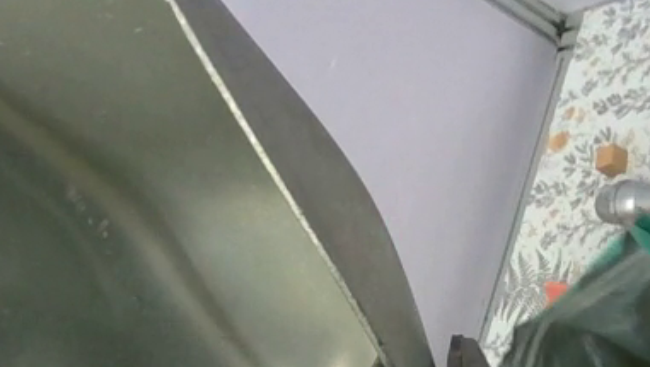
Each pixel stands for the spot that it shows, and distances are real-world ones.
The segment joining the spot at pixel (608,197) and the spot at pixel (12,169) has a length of 70 cm.
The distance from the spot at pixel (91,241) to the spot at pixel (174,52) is 4 cm.
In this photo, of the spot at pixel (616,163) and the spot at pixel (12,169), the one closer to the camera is the spot at pixel (12,169).
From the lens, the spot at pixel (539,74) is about 106 cm away.
